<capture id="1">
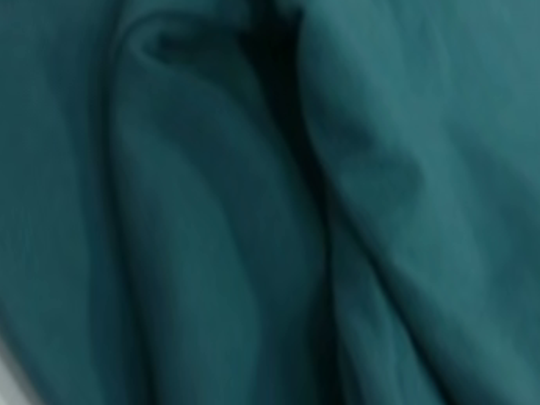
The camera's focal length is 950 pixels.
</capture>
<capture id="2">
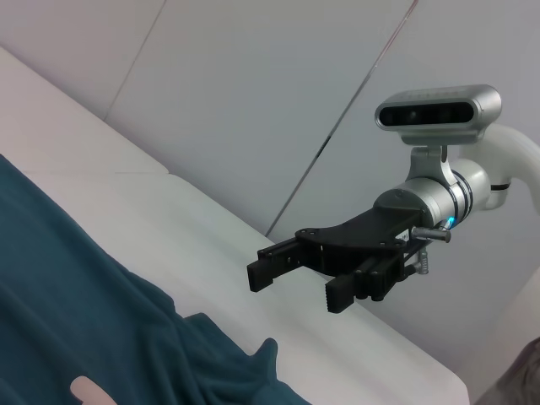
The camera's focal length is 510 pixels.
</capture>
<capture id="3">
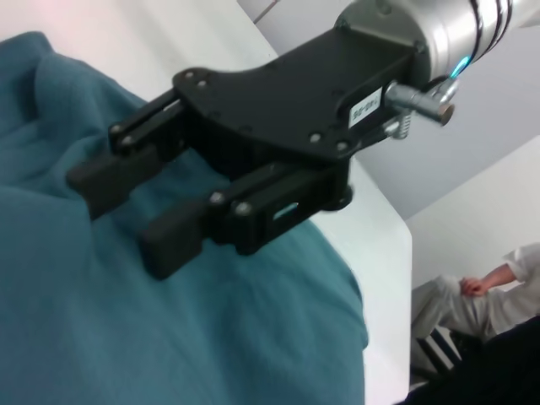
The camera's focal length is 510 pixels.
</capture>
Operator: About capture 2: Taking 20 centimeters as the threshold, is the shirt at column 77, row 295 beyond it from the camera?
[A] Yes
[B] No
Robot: A
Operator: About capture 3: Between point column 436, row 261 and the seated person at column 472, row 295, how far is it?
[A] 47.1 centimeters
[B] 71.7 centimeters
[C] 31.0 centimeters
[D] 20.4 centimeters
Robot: A
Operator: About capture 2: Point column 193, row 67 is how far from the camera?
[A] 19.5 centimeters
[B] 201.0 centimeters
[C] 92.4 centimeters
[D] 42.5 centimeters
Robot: C
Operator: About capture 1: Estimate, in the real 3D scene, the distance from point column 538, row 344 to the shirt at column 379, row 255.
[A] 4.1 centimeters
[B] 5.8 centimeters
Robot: B
